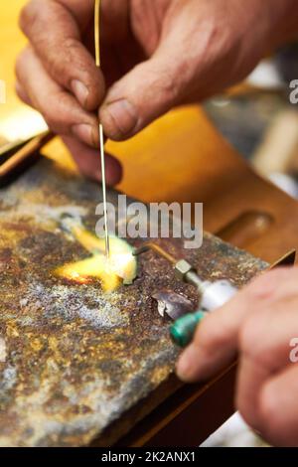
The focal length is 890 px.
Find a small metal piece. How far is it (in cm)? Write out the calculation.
Pixel: (172, 304)
Edge pixels: (152, 297), (191, 311)
Size in the image = sqrt((191 - 152)^2 + (311 - 297)^2) = 41 px
True size ≈ 2.3 cm
Depth = focal length * true size / size in the image = 890 * 2.3 / 41 = 49.9 cm
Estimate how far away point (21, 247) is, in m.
0.544
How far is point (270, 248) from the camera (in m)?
0.627
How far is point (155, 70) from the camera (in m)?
0.575
